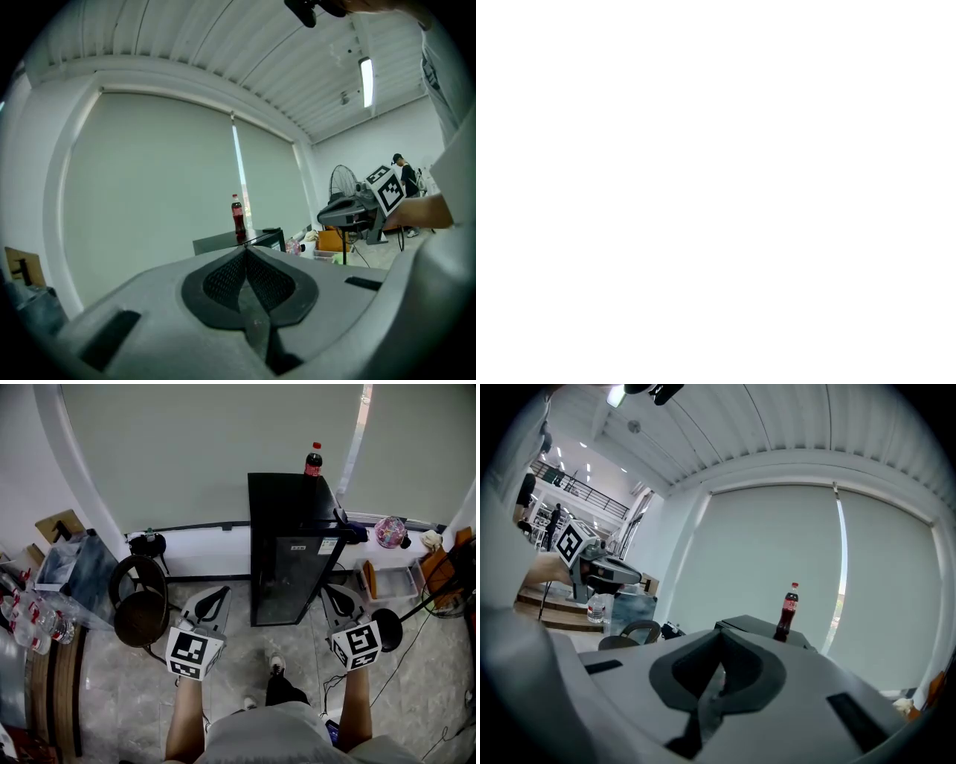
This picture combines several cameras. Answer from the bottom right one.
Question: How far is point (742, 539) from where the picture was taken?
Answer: 116.4 cm

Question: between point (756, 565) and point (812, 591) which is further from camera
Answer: Point (756, 565)

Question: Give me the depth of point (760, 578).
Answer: 98.5 cm

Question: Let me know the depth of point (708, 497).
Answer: 161.9 cm

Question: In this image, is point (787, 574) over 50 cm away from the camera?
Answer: Yes

